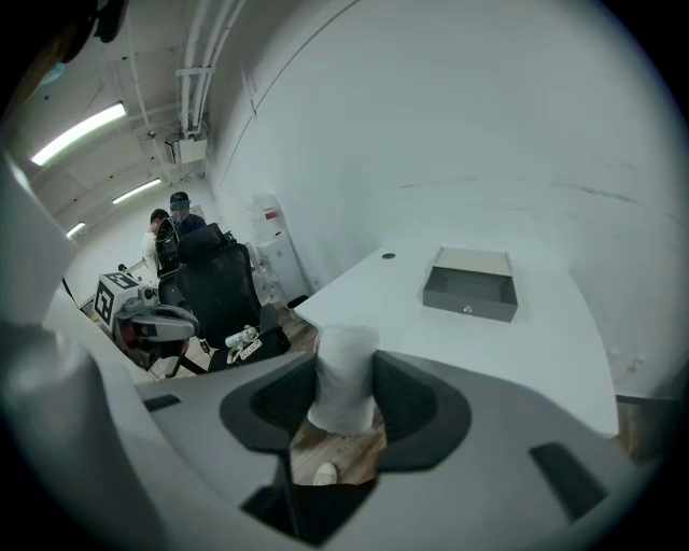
1. Please tell me the depth of the box at (x=472, y=285) as seen from the camera. Roughly is fine.
Around 41cm.
2. Please tell me the depth of the spot at (x=305, y=341) as seen from the camera. Roughly is fine.
Around 134cm.
3. Please tell me the depth of the spot at (x=341, y=237) as seen from the camera. Roughly is fine.
Around 104cm.
4. Please tell me the depth of the spot at (x=299, y=143) as seen from the camera. Roughly is fine.
Around 87cm.
5. Please tell me the depth of the spot at (x=197, y=278) as seen from the camera. Roughly is fine.
Around 73cm.
6. Please tell me the depth of the spot at (x=431, y=319) as seen from the camera. Roughly is fine.
Around 37cm.
7. Please tell me whether the spot at (x=364, y=268) or the spot at (x=331, y=226) is farther from the camera.
It's the spot at (x=331, y=226).
8. What is the Euclidean distance between the box at (x=472, y=285) and the spot at (x=197, y=278)? Roughly is fine.
I get 125cm.
